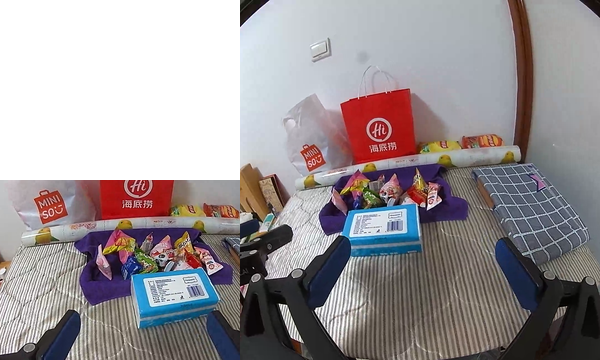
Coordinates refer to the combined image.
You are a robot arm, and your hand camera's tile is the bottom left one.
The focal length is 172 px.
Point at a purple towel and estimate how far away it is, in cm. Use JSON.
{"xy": [101, 286], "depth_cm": 33.3}
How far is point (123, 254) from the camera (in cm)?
38.6
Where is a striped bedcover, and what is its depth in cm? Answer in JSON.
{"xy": [48, 283], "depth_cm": 36.9}
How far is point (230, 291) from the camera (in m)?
0.390
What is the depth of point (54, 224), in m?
0.459
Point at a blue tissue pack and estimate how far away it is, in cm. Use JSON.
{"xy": [174, 297], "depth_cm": 29.4}
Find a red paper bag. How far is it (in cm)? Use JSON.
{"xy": [138, 182], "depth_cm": 46.7}
